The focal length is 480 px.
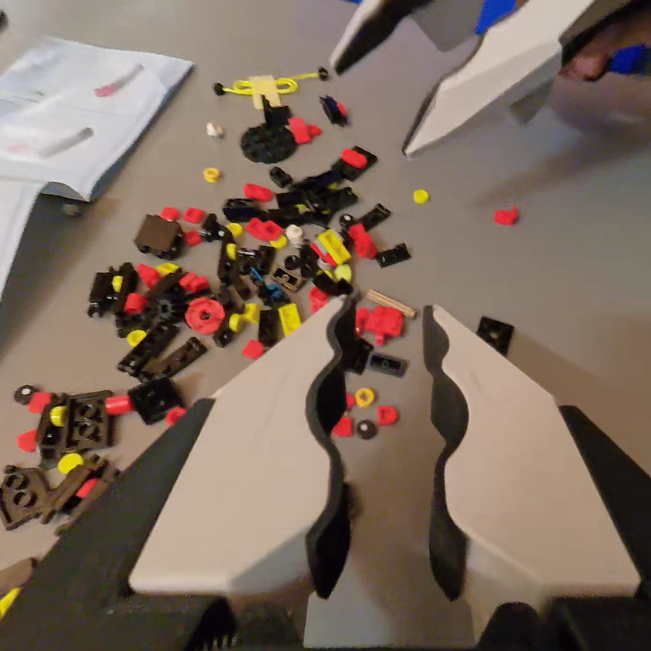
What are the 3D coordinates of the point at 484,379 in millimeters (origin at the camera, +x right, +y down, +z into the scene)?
(34, 12, 98)

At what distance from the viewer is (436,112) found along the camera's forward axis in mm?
183

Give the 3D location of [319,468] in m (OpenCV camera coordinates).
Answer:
(0.000, 0.024, 0.080)

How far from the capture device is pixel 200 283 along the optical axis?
0.773ft

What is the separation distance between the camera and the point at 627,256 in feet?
0.784

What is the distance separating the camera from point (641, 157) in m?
0.281

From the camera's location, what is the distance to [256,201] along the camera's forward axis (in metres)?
0.273

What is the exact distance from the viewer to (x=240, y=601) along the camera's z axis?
0.063 m

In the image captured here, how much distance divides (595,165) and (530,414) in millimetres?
258

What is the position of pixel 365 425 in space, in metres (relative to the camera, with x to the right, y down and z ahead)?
(0.018, 0.041, 0.194)

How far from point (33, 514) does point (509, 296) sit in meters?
0.213

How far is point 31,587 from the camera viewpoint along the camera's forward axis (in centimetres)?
6.8

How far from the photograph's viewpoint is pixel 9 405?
0.214 m

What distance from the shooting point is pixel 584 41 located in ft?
0.547
